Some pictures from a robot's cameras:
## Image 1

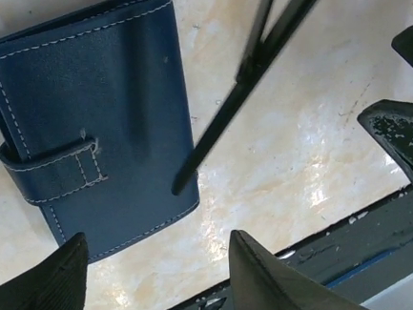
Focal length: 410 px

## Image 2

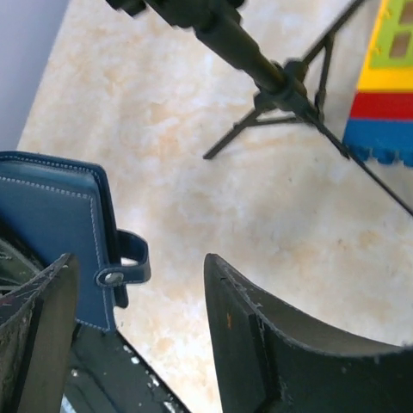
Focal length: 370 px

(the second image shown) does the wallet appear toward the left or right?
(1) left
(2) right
1
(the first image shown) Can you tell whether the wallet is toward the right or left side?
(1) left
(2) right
1
